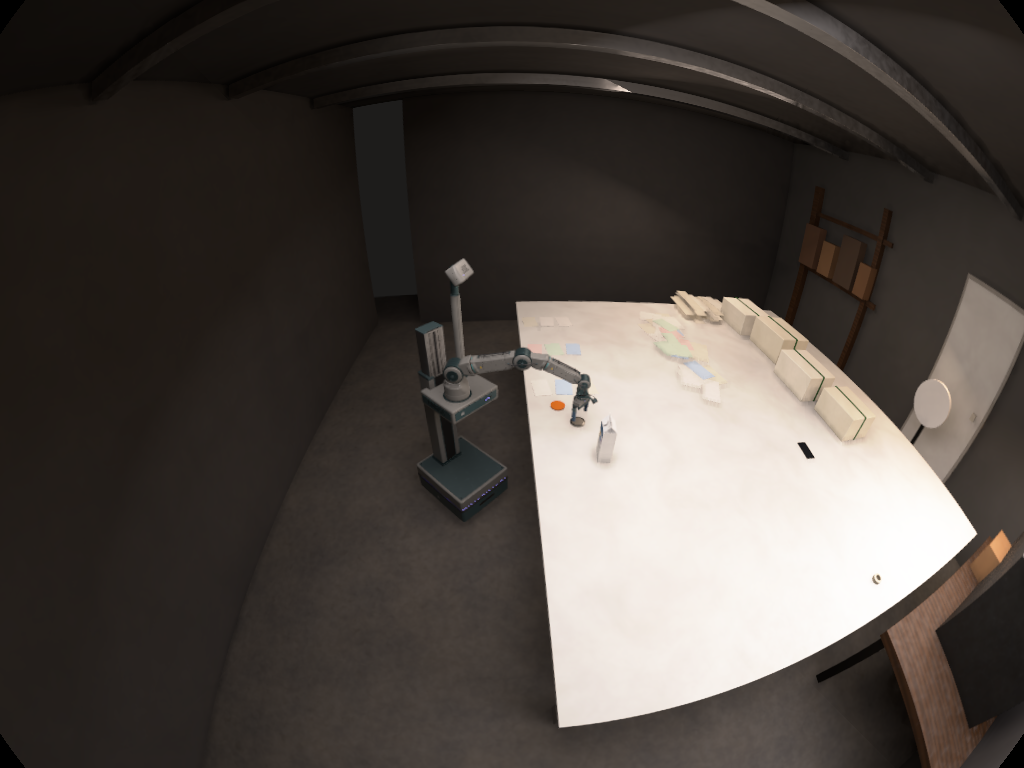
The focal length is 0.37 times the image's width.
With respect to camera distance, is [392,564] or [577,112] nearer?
[392,564]

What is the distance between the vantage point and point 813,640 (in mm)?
920

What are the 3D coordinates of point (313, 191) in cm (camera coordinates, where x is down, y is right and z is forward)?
(-180.9, -186.6, 284.8)

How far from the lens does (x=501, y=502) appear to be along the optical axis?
2.55 m

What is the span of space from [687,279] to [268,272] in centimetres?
493.8

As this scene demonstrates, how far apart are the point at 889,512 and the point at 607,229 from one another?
417.4 cm

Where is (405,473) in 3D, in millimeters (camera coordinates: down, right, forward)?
(695, -827, 2766)

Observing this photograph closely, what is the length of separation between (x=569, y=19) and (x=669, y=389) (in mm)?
2363

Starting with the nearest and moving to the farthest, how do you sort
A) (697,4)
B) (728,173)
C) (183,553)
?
(697,4), (183,553), (728,173)

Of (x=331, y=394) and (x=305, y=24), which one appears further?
(x=331, y=394)

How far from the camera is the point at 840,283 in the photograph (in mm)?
3062

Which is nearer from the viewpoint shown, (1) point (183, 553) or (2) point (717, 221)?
(1) point (183, 553)

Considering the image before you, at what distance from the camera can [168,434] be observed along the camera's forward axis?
1345 mm

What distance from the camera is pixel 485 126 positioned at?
3.56m

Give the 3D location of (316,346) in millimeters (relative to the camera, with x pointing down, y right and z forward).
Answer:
(-353, -1840, 3180)

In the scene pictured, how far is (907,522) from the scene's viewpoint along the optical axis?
4.028 ft

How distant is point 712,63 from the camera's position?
1.41 metres

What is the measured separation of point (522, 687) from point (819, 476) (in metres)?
2.06

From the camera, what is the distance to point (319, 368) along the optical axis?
324.4cm

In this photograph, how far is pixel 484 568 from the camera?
2116 millimetres

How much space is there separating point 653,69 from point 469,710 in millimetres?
4282

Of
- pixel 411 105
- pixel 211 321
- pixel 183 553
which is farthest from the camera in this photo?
pixel 411 105

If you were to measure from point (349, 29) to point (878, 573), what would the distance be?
382.8 cm
